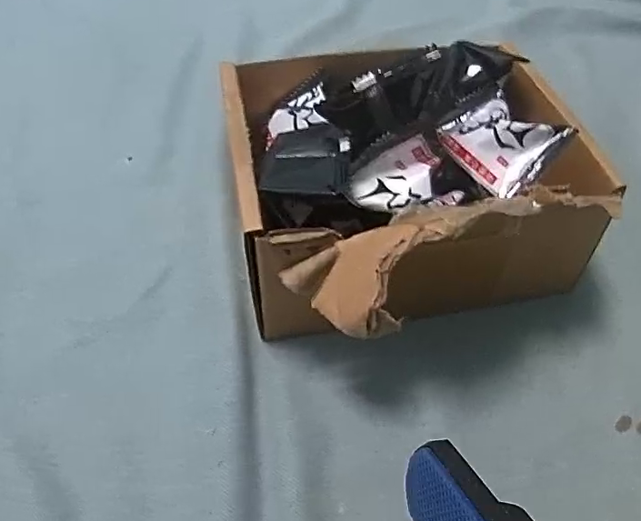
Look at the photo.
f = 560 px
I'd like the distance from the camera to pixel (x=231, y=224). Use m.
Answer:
0.309
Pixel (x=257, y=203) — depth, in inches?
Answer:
8.5
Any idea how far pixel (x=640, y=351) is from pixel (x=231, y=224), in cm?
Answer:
23.7
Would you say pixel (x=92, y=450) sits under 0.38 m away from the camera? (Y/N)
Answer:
Y.
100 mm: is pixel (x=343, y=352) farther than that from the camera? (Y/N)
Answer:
Y.
